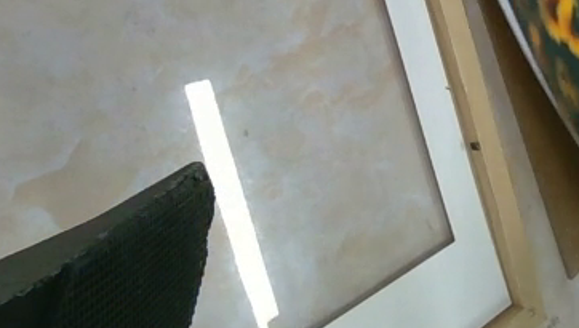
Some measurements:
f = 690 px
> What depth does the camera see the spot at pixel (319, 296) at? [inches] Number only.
12.6
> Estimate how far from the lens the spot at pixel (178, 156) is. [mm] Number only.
286
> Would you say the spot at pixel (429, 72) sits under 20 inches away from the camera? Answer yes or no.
yes
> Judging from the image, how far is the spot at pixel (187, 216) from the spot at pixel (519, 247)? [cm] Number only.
27.9
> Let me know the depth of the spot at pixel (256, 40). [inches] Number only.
11.9
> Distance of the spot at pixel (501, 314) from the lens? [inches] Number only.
14.8
